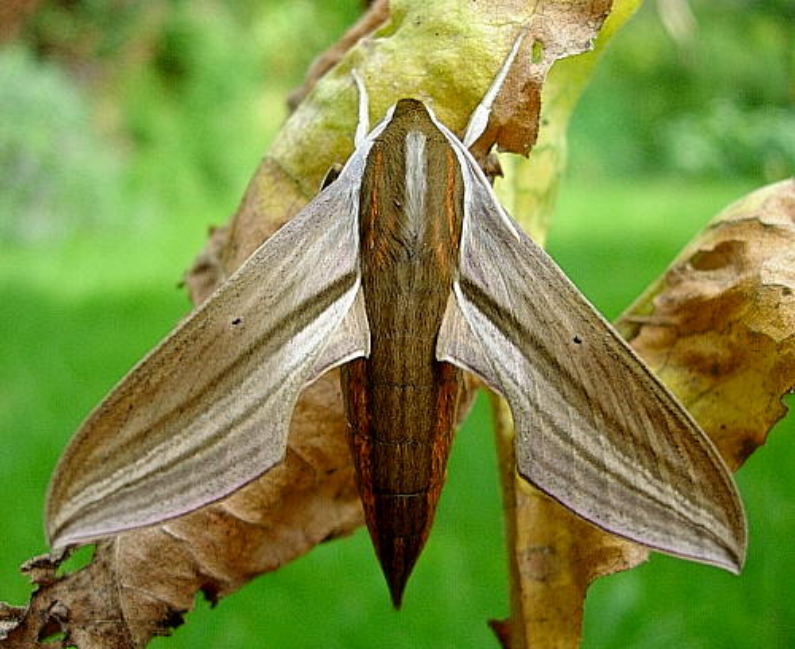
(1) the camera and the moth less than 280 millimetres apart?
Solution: yes
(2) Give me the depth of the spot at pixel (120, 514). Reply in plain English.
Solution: Looks like 178 millimetres.
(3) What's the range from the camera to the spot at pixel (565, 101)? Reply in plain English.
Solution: The depth is 208 millimetres.
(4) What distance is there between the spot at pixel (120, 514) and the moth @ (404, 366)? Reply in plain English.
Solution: 30 millimetres or so.
